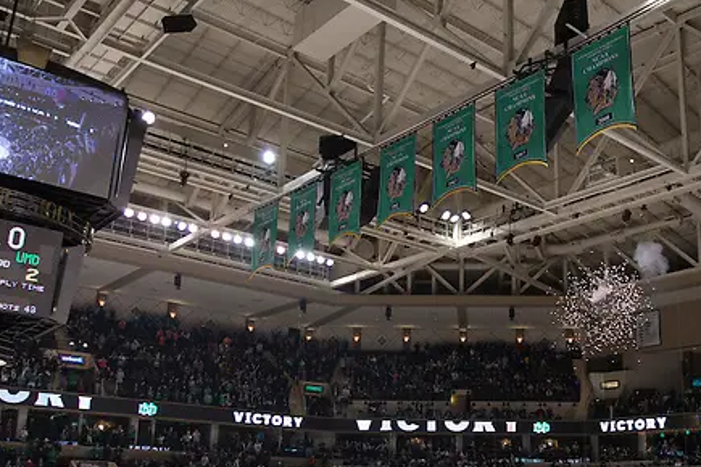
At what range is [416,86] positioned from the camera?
72.7ft

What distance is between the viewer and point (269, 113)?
77.2 feet

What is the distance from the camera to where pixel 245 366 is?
40.6m

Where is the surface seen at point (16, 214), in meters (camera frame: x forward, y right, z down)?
(10.09, -3.58, -0.20)

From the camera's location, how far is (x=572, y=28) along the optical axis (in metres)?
15.0

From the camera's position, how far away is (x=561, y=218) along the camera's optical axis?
24.7 m

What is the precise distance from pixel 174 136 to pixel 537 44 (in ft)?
30.7

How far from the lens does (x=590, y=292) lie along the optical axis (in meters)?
33.0

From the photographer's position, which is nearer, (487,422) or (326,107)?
(326,107)

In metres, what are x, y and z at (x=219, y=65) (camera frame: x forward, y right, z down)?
(21.62, -3.01, -3.88)

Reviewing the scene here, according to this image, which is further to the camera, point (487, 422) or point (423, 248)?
point (487, 422)

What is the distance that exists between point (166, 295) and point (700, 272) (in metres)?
20.8

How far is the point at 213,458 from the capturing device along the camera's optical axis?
35.4 metres

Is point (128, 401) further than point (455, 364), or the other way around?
point (455, 364)

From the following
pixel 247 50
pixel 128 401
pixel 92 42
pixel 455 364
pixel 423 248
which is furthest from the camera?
pixel 455 364

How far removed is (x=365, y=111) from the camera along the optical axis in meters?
23.6

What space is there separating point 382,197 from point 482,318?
2252cm

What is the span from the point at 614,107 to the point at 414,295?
24256 millimetres

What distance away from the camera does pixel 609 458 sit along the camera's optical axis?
36707 millimetres

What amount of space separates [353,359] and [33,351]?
14.4 meters

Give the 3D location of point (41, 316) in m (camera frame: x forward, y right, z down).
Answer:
(10.25, -3.38, 0.91)

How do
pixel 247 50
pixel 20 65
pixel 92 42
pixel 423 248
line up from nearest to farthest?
pixel 20 65
pixel 92 42
pixel 247 50
pixel 423 248

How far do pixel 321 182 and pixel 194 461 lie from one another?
18458 mm
